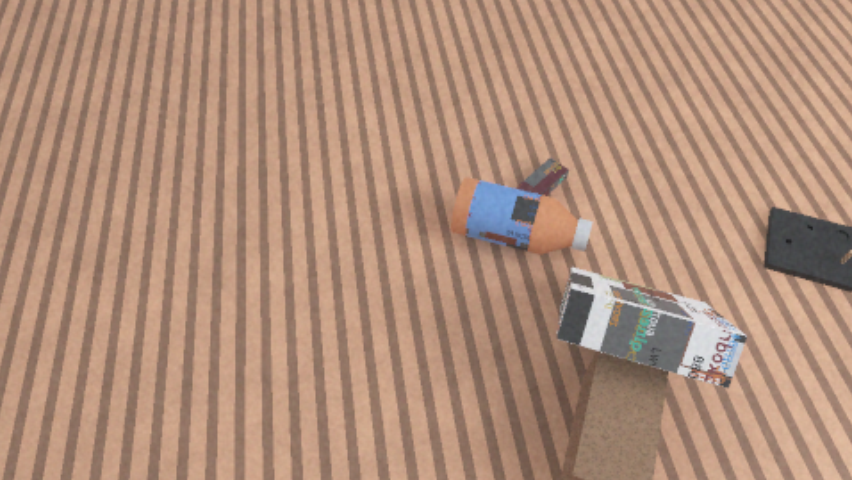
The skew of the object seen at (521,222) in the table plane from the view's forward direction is 70 degrees.
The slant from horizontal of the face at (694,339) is 42 degrees.
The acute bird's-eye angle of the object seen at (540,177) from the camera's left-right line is 46 degrees.
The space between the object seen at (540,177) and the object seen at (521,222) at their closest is 1.2cm.
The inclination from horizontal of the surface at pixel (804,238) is 1 degree.
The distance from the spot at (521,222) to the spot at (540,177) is 10.0cm.
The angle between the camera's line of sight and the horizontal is 54 degrees.
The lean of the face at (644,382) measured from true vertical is 90 degrees.
